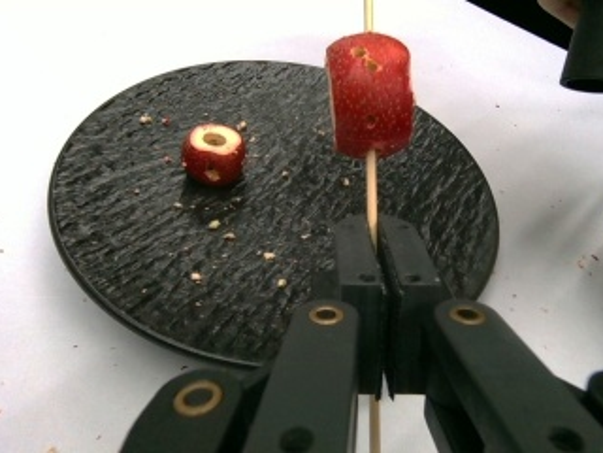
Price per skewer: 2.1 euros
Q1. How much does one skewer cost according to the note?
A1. One skewer costs 2.1 euros.

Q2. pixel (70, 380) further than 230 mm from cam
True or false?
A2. false

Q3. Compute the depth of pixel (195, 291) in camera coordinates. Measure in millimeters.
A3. 157 mm

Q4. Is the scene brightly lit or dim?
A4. The scene is brightly lit, and the table surface looks almost washed out in places.

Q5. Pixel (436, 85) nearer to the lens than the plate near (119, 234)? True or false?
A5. false

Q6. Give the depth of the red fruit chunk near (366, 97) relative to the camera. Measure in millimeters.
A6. 83 mm

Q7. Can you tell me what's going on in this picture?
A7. A dark gripper holds a thin wooden stick with a red-skinned chunk on it, above a textured black plate where a smaller red piece and some crumbs are lying.

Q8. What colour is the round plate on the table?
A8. The round plate is black.

